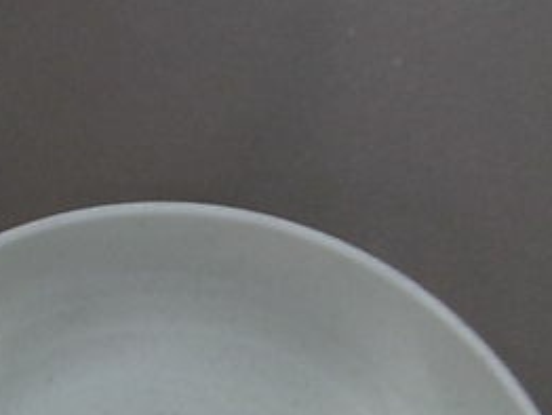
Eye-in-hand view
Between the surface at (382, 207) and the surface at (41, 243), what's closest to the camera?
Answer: The surface at (41, 243).
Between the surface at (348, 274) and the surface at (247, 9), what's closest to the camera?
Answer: The surface at (348, 274).
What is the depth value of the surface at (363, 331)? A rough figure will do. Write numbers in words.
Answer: Twenty-four centimetres.
